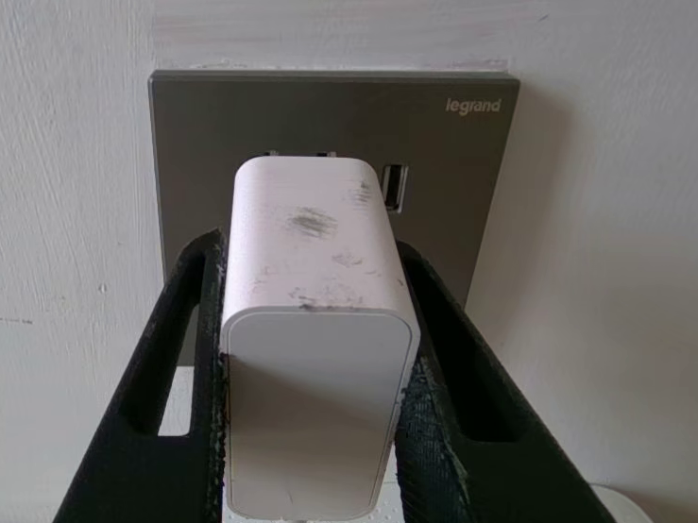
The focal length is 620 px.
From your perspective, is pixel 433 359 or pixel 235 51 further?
pixel 235 51

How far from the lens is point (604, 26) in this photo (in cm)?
15.1

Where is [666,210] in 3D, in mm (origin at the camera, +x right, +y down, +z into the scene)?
(84, -14, 180)

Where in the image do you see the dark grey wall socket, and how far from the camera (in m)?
[229, 129], 0.143 m

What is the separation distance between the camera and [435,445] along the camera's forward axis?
0.08m

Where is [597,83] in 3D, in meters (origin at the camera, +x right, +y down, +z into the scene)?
(0.058, -0.042, 0.158)

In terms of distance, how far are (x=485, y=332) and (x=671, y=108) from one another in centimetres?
7.6

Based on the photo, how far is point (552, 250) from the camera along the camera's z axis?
18.2 cm

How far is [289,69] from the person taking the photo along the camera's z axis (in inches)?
5.65

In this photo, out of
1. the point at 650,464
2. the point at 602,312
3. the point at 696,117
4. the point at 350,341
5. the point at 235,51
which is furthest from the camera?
the point at 650,464

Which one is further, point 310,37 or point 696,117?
point 696,117

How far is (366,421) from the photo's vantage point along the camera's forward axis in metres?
0.10

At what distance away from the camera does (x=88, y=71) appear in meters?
0.14

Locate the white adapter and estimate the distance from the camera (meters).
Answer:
(314,328), 0.087 meters

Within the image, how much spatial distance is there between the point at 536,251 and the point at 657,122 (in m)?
0.04

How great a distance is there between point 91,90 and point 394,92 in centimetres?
7.1

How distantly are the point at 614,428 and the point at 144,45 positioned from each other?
0.636ft

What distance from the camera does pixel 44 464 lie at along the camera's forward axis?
20.3 centimetres

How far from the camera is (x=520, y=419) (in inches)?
3.25
